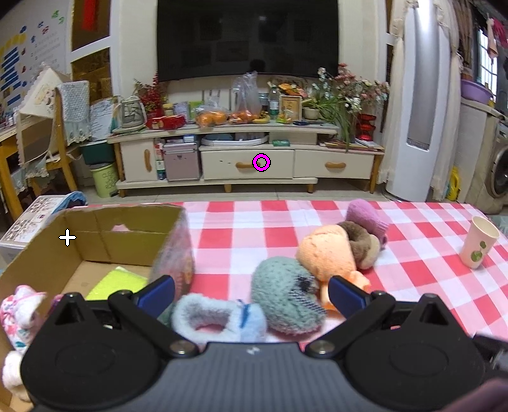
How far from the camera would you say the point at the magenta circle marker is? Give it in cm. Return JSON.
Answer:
{"result_cm": 130.7}
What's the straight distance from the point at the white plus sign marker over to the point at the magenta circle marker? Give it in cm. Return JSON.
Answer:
{"result_cm": 113.7}
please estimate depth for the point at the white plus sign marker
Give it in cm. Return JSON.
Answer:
{"result_cm": 27.8}
